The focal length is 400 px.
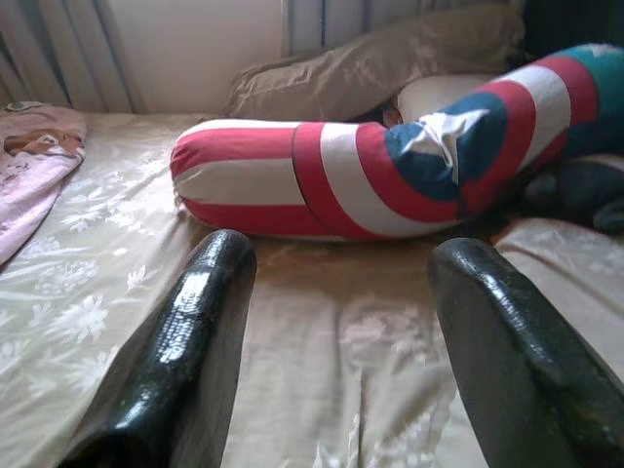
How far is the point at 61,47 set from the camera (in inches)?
47.14

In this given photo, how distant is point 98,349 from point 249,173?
0.328 metres

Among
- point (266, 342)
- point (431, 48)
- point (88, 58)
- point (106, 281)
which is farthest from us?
point (88, 58)

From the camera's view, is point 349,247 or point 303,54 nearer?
point 349,247

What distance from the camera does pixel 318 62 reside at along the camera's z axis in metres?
1.144

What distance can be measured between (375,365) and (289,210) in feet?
0.903

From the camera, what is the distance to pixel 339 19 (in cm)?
117.5

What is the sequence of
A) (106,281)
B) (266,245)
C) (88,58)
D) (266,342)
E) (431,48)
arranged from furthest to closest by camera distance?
(88,58)
(431,48)
(266,245)
(106,281)
(266,342)

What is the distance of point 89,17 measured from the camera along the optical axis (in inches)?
44.79

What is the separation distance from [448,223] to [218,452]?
2.083ft

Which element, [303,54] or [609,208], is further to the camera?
[303,54]

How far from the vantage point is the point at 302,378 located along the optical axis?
47.9cm

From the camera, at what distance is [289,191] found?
0.626 meters

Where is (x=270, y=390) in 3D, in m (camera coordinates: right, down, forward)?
(-0.059, 0.188, 0.465)

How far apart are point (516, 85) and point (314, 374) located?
22.20 inches

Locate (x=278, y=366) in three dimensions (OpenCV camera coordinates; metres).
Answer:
(-0.053, 0.169, 0.495)

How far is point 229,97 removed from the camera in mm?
1209

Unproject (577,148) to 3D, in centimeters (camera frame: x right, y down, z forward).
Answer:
(41.7, -13.5, 63.9)

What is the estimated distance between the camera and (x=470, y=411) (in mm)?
82

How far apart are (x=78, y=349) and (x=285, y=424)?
11.45 inches

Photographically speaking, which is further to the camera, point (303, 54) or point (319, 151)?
point (303, 54)

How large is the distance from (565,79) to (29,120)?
1.226m

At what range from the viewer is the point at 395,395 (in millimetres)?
463
